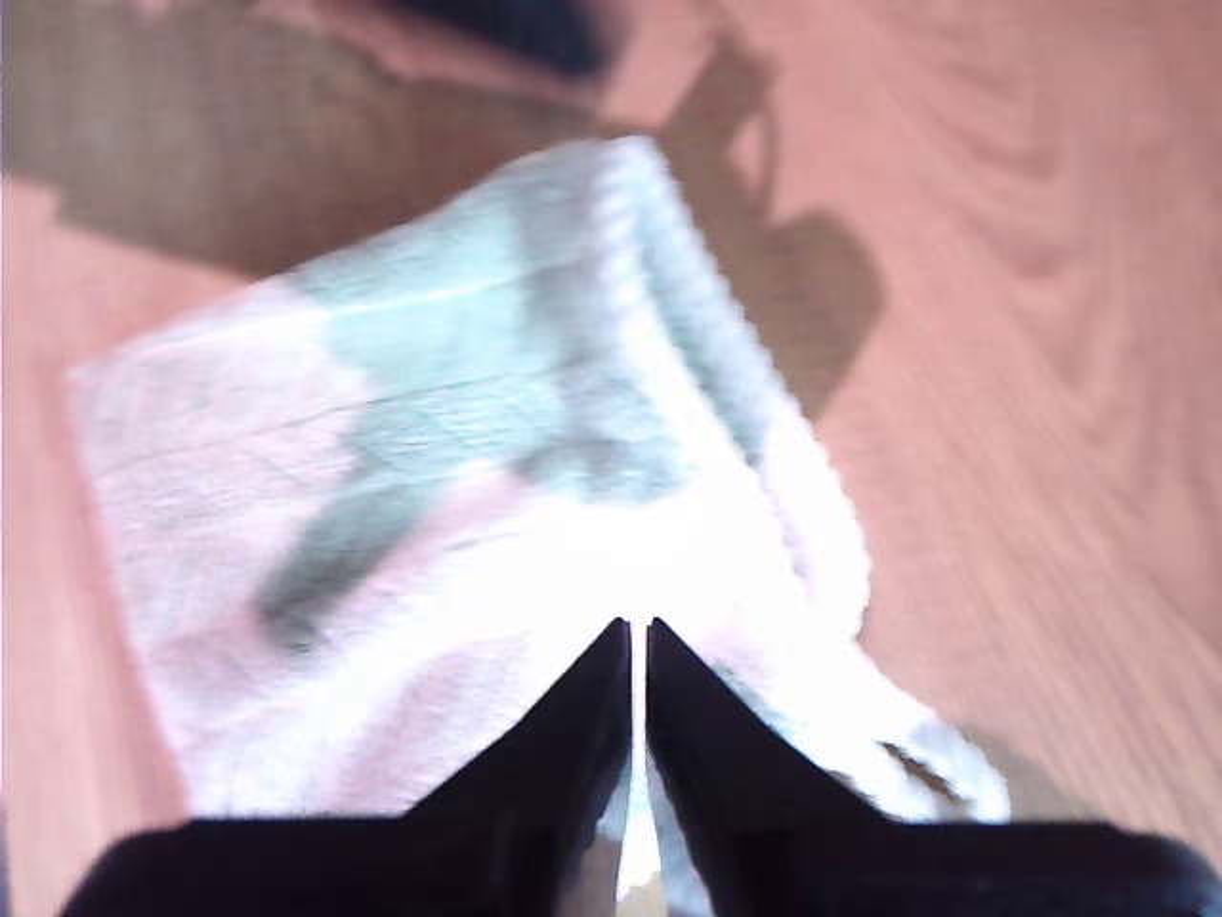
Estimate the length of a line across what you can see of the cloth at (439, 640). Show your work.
True size ≈ 16.4 cm
Endpoints: (177, 763), (825, 459)
Apparent size = sqrt((825 - 177)^2 + (763 - 459)^2) = 716 px
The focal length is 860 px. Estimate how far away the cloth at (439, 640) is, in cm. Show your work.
Distance from the camera = focal length * true size / apparent size = 860 * 16.4 / 716 = 19.7 cm
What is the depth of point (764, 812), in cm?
7.8
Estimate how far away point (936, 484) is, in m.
0.21
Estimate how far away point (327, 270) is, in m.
0.22
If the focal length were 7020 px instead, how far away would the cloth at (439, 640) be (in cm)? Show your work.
Distance from the camera = focal length * true size / apparent size = 7020 * 16.4 / 716 = 160.8 cm
